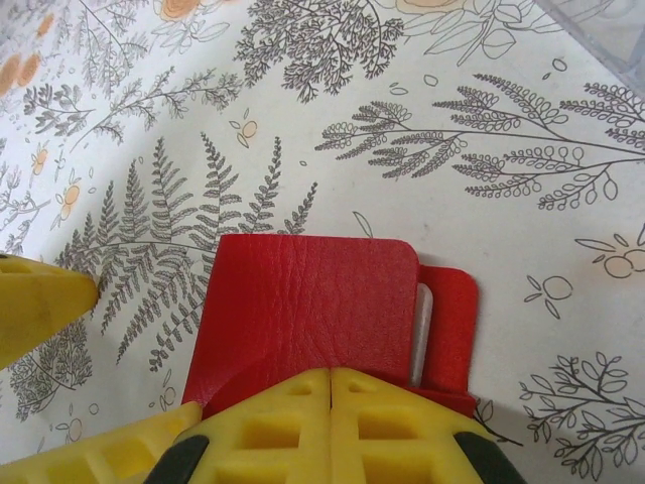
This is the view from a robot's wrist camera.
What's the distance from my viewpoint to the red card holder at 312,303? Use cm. Approximately 11.1 cm.
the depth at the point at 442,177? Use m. Approximately 0.111 m.
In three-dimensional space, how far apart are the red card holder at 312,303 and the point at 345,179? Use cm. I'd say 4.2 cm.
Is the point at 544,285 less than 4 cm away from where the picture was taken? no
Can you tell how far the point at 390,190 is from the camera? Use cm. 11.8 cm or so.
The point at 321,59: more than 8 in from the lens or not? no
